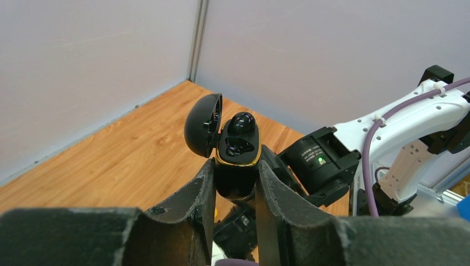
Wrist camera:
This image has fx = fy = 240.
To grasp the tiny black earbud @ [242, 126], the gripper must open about 1.4 cm.
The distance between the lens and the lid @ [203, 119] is 11.2 cm.
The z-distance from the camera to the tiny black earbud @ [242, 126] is 11.7 cm.
